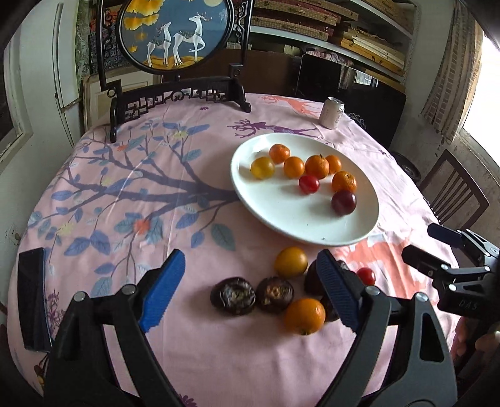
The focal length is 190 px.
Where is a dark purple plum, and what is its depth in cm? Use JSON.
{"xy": [343, 203], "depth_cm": 26.1}
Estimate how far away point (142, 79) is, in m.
0.900
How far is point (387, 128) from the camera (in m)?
1.204
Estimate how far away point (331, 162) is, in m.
0.329
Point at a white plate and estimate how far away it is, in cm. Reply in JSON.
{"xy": [281, 215], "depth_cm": 26.1}
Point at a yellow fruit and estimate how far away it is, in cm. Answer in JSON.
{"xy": [262, 167], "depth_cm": 28.7}
